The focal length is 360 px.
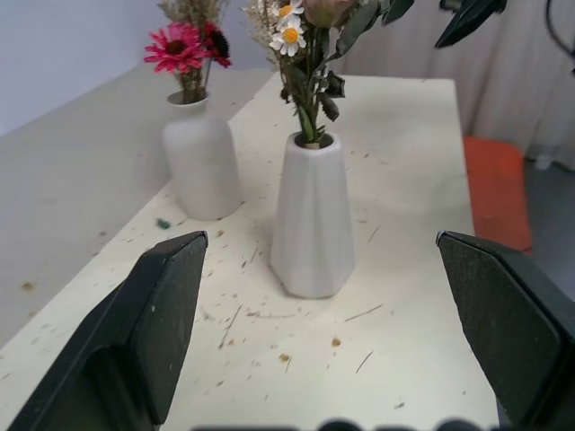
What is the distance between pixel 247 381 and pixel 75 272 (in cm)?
23.1

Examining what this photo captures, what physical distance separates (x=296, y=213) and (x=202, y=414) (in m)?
0.16

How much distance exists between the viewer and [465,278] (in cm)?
8.7

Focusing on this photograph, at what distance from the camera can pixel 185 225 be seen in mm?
420

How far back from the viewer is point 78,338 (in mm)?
60

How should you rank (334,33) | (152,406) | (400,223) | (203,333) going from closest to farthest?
1. (152,406)
2. (334,33)
3. (203,333)
4. (400,223)

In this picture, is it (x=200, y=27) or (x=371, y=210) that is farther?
(x=371, y=210)

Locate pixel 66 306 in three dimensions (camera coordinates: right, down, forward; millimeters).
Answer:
(-215, 86, 339)

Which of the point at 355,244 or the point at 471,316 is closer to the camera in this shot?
the point at 471,316

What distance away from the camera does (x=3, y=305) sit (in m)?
0.34

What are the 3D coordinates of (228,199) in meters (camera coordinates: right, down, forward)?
(-0.069, -0.022, 0.418)

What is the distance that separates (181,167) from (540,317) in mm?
359

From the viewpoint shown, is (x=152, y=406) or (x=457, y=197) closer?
(x=152, y=406)

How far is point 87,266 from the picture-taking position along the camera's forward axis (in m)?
0.38

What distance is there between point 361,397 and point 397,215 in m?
0.22

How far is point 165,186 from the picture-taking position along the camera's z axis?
48.7cm

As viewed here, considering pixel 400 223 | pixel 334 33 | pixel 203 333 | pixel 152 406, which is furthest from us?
pixel 400 223

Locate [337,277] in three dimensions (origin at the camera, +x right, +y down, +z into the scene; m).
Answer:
(0.045, 0.054, 0.320)

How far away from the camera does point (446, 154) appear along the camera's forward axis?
51.0 centimetres

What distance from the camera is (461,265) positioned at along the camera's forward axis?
9.0 cm

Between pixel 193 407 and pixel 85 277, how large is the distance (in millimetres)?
194

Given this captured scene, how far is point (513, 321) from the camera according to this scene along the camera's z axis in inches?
2.76

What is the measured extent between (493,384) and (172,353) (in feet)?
0.23
